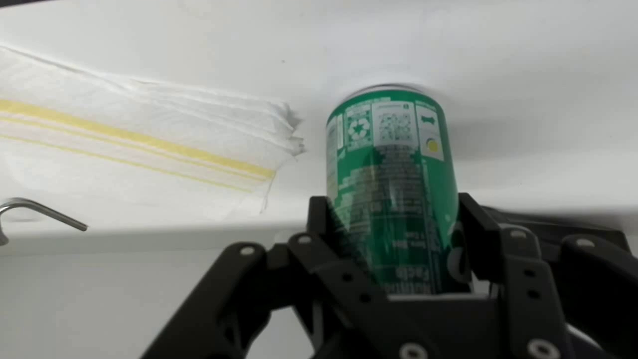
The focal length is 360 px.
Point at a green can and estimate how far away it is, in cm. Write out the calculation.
Location: (391, 191)
Opposite edges: (326, 189), (456, 189)
Size in the image = 456 − 326 = 130 px
Real size ≈ 5.3 cm
Depth = focal length × real size ÷ size in the image = 360 × 5.3 ÷ 130 = 14.7 cm
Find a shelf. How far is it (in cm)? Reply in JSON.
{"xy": [538, 75], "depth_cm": 15.2}
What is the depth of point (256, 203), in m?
0.284
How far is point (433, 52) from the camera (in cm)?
14.2
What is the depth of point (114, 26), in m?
0.132
